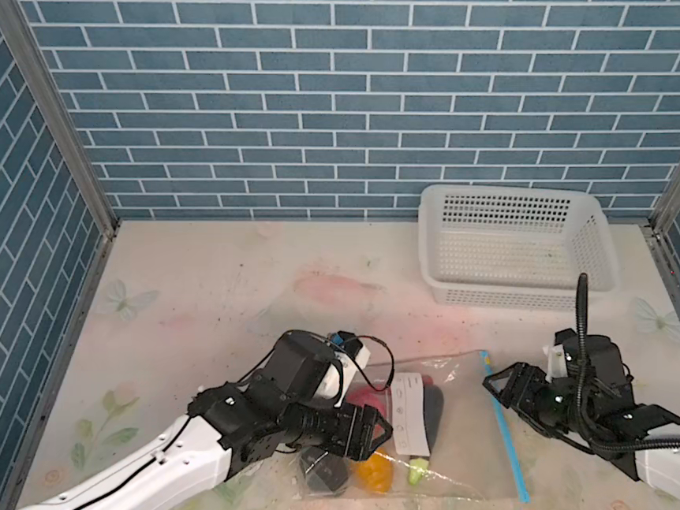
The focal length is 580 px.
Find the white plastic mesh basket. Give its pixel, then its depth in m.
(500, 247), 1.189 m
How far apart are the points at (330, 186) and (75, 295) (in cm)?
55.6
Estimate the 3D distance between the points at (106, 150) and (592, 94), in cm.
91.5
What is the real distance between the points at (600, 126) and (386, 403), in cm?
66.5
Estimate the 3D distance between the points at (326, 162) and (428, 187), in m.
0.212
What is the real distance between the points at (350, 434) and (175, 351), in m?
0.493
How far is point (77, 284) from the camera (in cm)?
116.9
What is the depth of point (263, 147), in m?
1.126
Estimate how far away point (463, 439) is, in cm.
92.7
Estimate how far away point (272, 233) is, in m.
1.226
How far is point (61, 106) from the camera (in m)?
1.038
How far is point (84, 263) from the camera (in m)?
1.194
